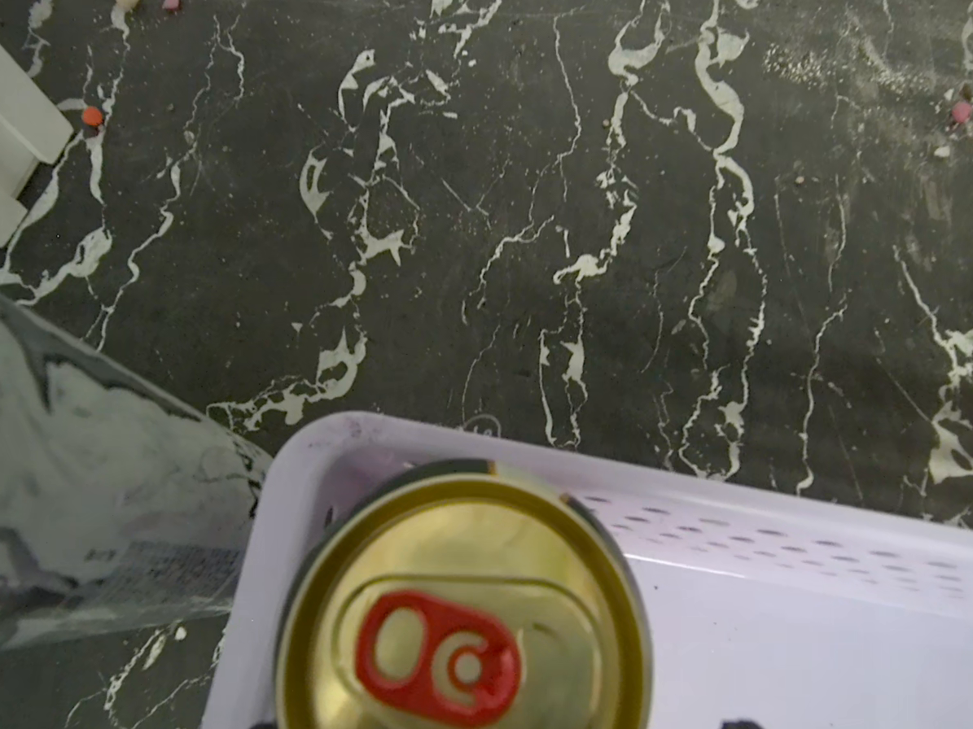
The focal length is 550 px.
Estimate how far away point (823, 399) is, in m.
0.219
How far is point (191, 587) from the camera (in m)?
0.134
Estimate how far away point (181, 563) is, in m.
0.122
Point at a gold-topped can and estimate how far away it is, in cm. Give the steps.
Location: (462, 655)
Opposite edges: (276, 678), (650, 678)
Span in pixels = 650 - 276 = 374 px
Physical span: about 5.7 cm
Depth = focal length * physical span / span in pixels = 550 * 5.7 / 374 = 8.4 cm
